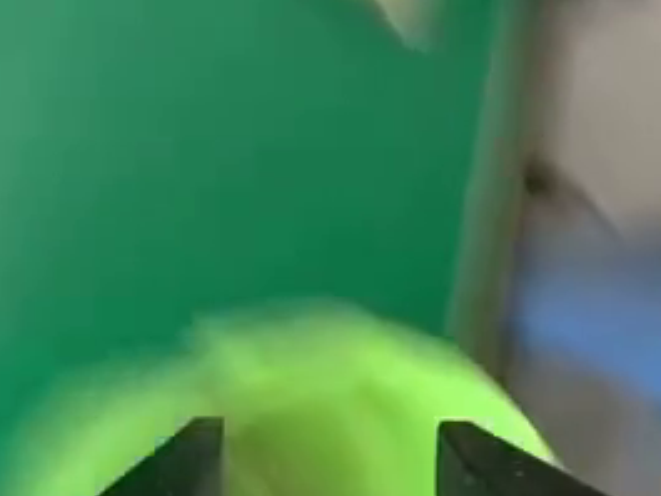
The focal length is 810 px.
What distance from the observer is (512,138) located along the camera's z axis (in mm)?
358

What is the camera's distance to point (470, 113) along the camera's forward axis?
346 mm

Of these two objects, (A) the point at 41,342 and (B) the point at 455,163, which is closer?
(A) the point at 41,342

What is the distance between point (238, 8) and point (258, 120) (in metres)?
0.039

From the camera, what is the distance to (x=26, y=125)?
9.70 inches

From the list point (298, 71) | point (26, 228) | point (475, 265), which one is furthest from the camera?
point (475, 265)

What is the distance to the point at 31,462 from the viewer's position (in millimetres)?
244

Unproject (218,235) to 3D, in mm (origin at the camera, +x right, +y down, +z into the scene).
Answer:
(-40, -4, 282)

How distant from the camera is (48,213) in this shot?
25.0 centimetres

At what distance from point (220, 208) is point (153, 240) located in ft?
0.090

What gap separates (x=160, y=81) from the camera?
27.1cm

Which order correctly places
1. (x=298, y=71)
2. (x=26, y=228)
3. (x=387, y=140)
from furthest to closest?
(x=387, y=140)
(x=298, y=71)
(x=26, y=228)

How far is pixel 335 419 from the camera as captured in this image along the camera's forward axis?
0.258 meters

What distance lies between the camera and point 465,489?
9.3cm

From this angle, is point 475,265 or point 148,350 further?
point 475,265

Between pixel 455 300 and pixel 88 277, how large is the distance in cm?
15.5

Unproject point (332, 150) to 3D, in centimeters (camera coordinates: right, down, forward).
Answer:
(0.0, -3.6, 30.8)

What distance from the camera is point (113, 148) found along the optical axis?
10.29 inches

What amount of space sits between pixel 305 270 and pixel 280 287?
0.041ft

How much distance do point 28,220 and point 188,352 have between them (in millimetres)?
70

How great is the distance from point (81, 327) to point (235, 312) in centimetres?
5.6

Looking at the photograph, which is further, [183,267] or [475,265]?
[475,265]

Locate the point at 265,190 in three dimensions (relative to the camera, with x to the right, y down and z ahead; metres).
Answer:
(-0.024, -0.020, 0.292)
